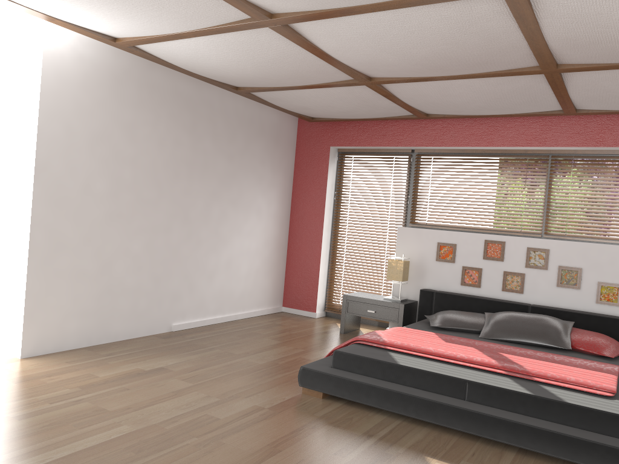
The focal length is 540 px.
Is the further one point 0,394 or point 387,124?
point 387,124

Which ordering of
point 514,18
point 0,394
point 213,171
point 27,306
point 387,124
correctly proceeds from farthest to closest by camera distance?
point 387,124
point 213,171
point 27,306
point 0,394
point 514,18

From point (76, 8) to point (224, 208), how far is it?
2792 mm

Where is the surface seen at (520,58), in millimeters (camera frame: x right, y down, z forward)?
(1390, -1143, 3538)

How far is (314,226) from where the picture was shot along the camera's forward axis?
260 inches

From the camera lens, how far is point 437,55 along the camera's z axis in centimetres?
346

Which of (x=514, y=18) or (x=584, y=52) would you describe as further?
(x=584, y=52)

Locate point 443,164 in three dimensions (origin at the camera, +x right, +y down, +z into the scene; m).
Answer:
(1.50, -0.75, 5.97)

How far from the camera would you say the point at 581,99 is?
4.39m

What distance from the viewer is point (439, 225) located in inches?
235

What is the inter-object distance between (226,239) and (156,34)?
8.43ft

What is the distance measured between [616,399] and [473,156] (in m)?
3.21

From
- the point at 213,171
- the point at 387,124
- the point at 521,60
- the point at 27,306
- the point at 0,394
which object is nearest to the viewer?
the point at 0,394

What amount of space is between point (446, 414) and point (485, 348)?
1.05 m

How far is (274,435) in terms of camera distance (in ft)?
9.61

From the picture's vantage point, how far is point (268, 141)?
6.28 meters

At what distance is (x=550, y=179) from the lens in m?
5.43

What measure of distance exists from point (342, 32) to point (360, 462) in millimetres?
2458

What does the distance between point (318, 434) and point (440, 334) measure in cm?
177

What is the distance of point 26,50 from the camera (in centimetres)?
398

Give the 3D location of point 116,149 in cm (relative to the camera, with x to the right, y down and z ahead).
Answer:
(-161, -69, 448)

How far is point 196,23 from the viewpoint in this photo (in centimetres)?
337

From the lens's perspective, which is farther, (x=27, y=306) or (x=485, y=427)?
(x=27, y=306)
